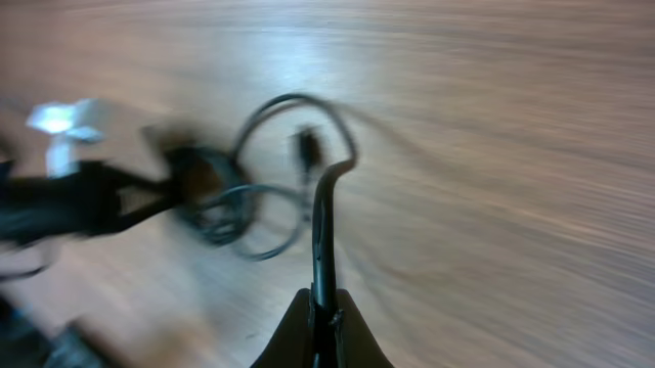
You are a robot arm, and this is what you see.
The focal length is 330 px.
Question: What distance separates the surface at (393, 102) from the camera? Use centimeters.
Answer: 25.4 centimeters

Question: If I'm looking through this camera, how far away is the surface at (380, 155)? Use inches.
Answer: 10.3 inches

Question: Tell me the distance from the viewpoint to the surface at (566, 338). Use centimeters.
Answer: 21.3 centimeters

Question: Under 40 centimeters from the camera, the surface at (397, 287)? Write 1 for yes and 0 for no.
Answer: 1

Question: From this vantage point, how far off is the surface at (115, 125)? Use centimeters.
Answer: 42.5 centimeters

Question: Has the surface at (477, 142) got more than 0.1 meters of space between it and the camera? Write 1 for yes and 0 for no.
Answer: 1

